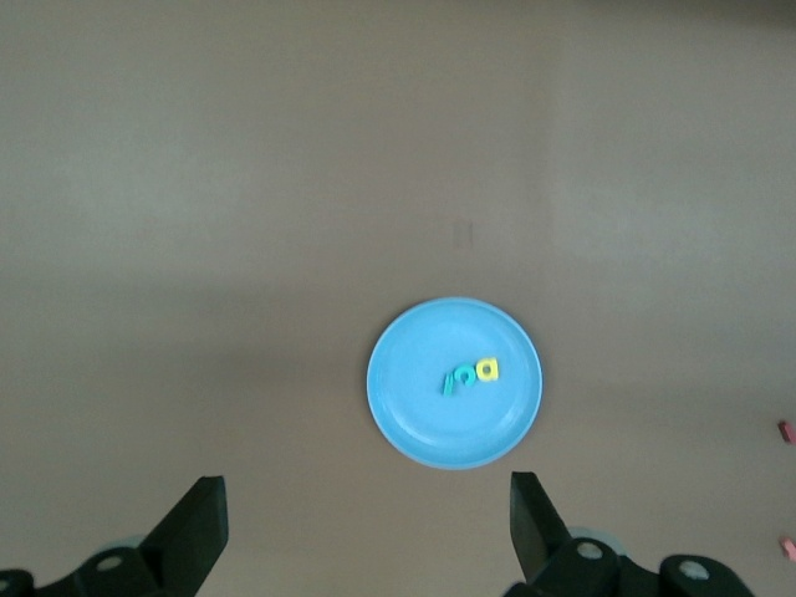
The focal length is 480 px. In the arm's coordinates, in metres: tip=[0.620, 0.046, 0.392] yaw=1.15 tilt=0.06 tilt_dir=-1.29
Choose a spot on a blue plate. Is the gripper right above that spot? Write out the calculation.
Blue plate: at (411, 422)
Going straight down, the gripper lands at: (408, 316)
Error right in the image ≈ 0.000 m
Error up in the image ≈ -0.128 m
Image right, in the arm's axes = (cos(yaw), sin(yaw)) = (cos(1.15), sin(1.15)) = (0.408, 0.913)
Image up, in the arm's axes = (-sin(yaw), cos(yaw)) = (-0.913, 0.408)
Move = error right * image right + error up * image up = 0.000 * (0.408, 0.913) + (-0.128) * (-0.913, 0.408) = (0.117, -0.052) m
Goal = tip + move = (0.620, 0.046) + (0.117, -0.052) = (0.737, -0.006) m
Length of the move = sqrt(0.117^2 + (-0.052)^2) = 0.128 m
Lined up (within 0.02 m)? 0.128 >= 0.02, so no
